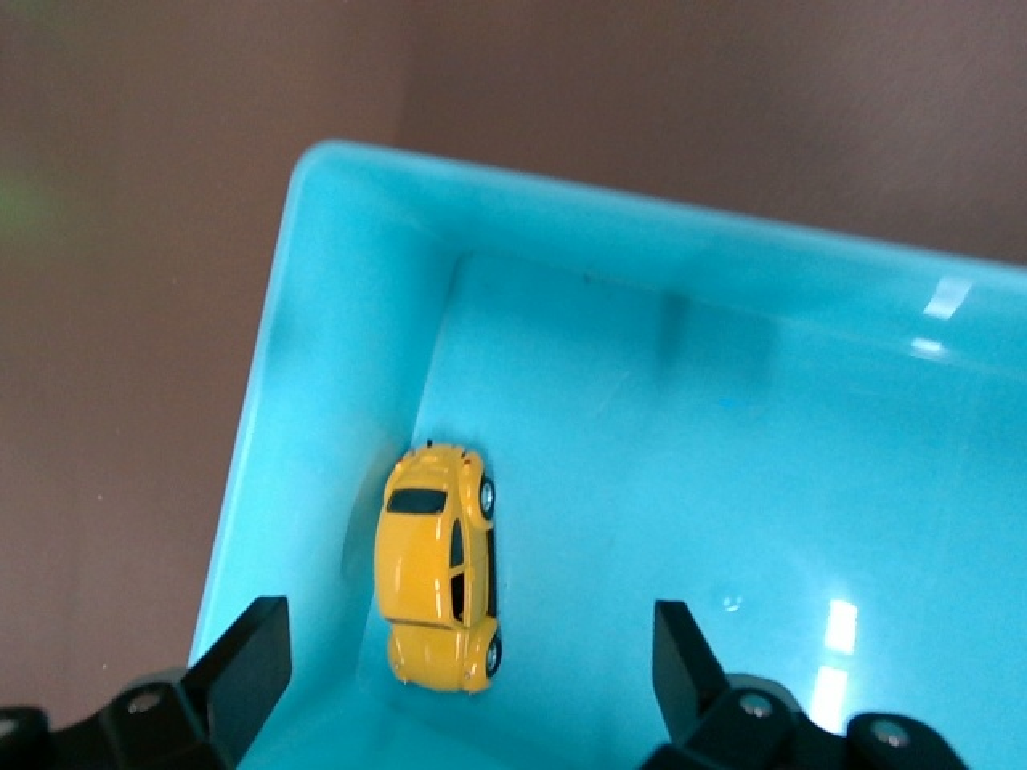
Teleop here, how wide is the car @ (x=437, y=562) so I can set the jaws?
~5.0 cm
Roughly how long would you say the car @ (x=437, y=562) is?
~10.5 cm
